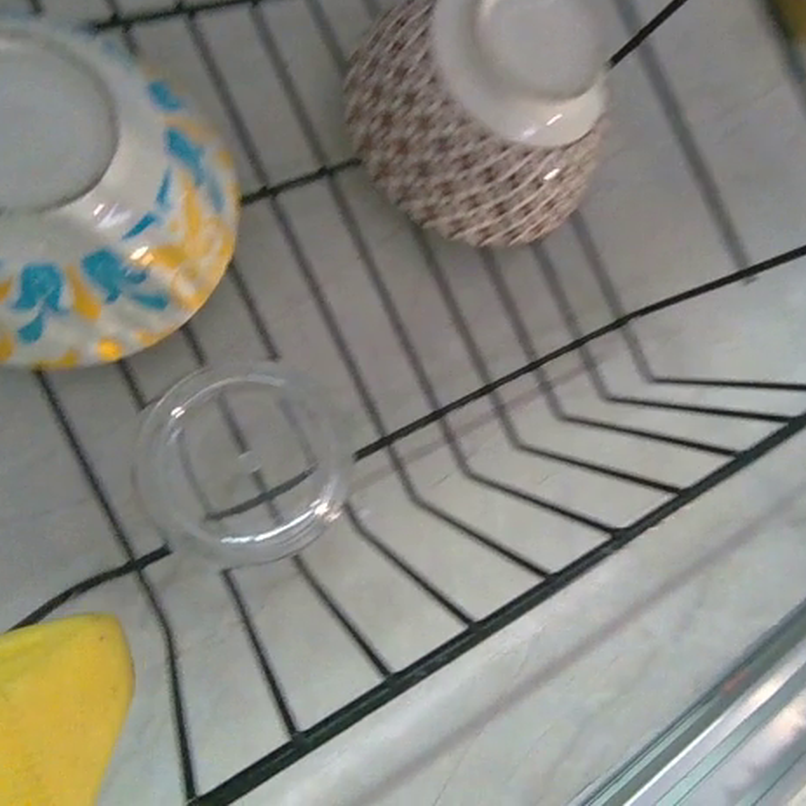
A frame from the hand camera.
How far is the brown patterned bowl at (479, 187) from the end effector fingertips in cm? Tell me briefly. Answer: Around 20.6 centimetres, I'd say.
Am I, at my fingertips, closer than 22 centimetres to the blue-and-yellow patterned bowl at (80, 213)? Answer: Yes
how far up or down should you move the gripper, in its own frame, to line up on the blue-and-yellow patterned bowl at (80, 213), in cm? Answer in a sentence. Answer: Go 3.3 centimetres up.
